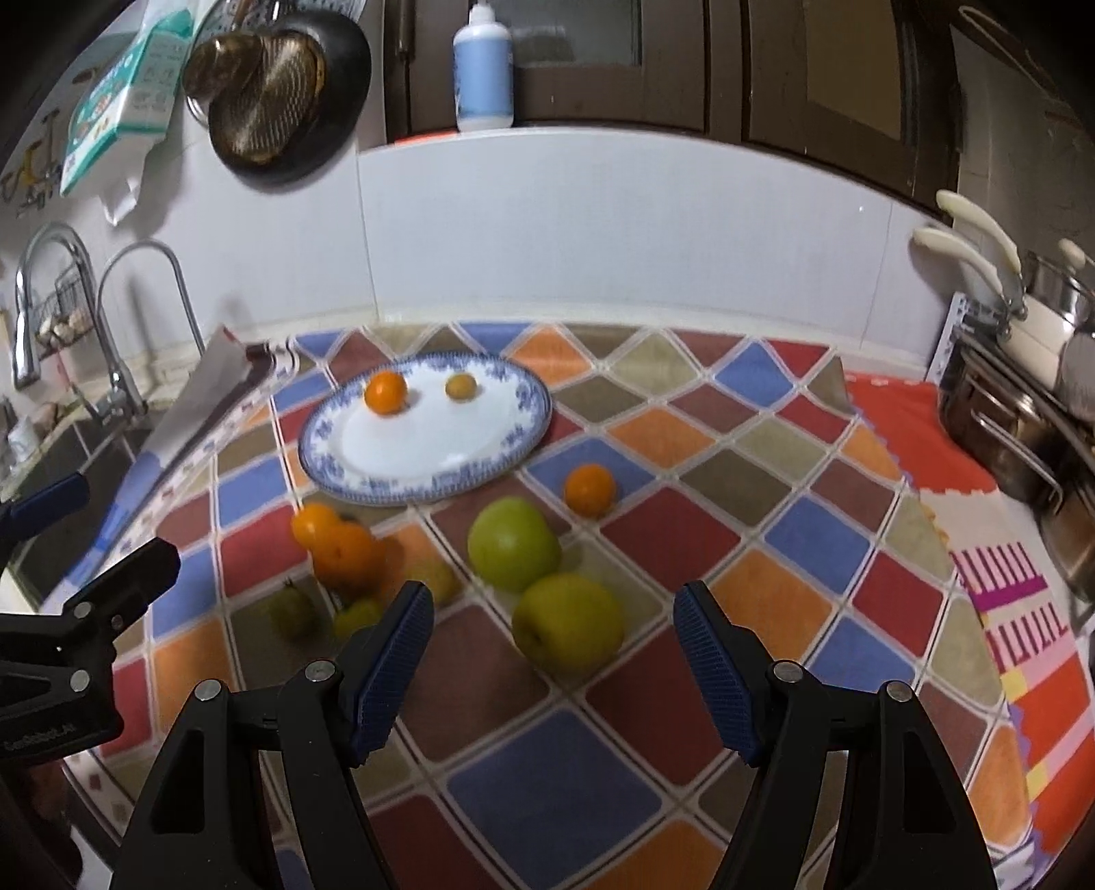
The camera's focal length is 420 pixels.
Operator: Which way would a fan aimed from the tiny orange @ 313,520 at the orange fruit @ 590,486 push the air, left or right as seen by the camera?
Robot: Right
Operator: Suppose a toss meant for the tiny orange @ 313,520 hit the orange fruit @ 590,486 instead. Did it go wide to the left or right of the target, as seen by the camera?
Robot: Right
Operator: Pulled directly away from the camera, would the tiny orange @ 313,520 lead the way ahead of the small yellow fruit @ 462,387?
Robot: No
Operator: If fog creeps into the image from the top edge, which of the orange fruit @ 590,486 or the large yellow-green fruit @ 568,622 is swallowed first?
Robot: The orange fruit
Operator: Under the rule 'ignore the large yellow-green fruit @ 568,622 unless it is the nearer of it and the orange fruit @ 590,486 to the lens', is the large yellow-green fruit @ 568,622 ignored?
Robot: No
